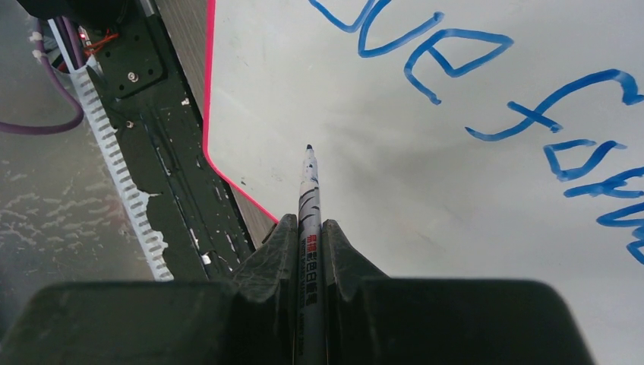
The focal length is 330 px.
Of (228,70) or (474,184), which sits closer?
(474,184)

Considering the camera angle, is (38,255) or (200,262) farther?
(38,255)

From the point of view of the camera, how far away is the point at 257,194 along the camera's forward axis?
319 mm

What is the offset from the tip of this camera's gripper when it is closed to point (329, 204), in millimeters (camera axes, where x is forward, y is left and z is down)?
(111, -12, -4)

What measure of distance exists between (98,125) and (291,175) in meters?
0.272

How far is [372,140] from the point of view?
19.2cm

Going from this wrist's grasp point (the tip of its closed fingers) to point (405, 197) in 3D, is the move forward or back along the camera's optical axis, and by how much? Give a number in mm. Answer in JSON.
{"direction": "forward", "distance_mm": 57}

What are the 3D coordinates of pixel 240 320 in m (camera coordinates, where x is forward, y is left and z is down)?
(0.046, 0.011, 0.019)

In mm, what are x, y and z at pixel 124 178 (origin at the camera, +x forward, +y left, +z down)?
(383, 227, -10)

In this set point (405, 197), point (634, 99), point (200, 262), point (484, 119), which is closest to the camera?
point (634, 99)

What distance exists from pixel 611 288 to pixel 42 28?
0.574m

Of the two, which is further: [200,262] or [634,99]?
[200,262]

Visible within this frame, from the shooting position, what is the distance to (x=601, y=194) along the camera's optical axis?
0.138m

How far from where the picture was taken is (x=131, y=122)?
0.371m

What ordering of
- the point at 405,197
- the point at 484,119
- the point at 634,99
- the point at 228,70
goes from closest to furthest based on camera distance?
the point at 634,99 → the point at 484,119 → the point at 405,197 → the point at 228,70

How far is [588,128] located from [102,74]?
0.443 metres

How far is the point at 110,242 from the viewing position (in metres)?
0.393

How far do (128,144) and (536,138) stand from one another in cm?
39.3

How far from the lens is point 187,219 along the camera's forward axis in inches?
14.80

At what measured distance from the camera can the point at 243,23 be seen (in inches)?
7.53

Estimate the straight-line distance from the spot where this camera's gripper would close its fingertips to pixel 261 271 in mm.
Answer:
64

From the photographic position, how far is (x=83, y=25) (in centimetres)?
33.8

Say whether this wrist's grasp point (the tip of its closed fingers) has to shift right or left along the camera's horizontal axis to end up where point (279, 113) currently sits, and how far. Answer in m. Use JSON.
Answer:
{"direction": "left", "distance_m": 0.023}

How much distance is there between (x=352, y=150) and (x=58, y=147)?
0.385 meters

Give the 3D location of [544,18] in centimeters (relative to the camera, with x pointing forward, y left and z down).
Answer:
(11.2, -7.9, -5.8)

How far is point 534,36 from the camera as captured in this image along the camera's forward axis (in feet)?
0.385

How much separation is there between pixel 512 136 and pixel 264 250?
11.8 cm
